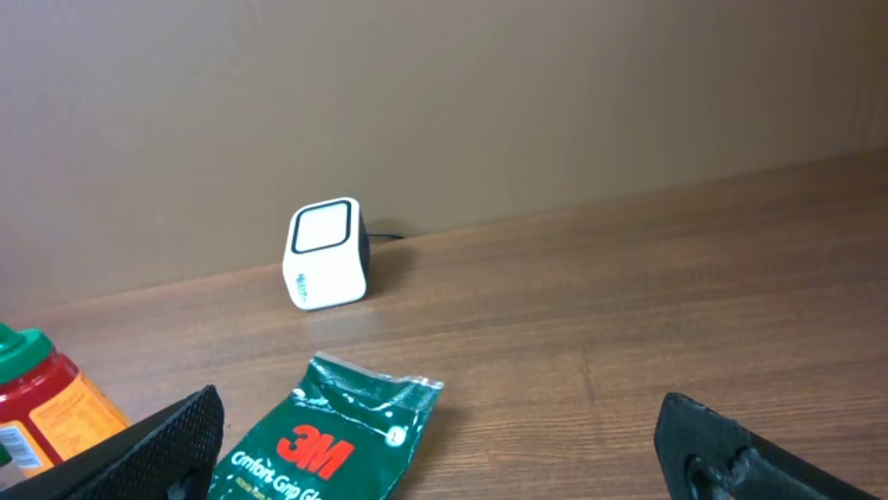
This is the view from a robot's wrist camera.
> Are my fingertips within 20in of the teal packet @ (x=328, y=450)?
Yep
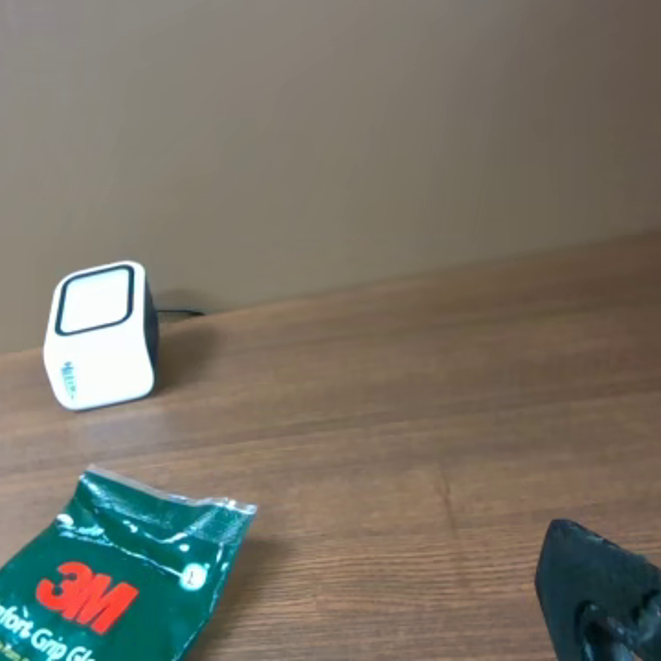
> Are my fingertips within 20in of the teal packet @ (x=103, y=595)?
Yep
